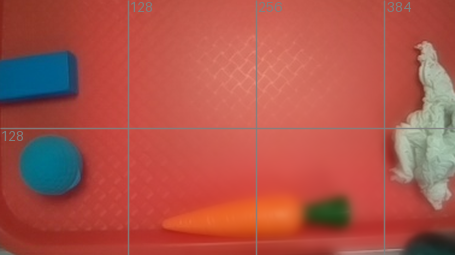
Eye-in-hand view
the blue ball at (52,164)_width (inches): 1.6
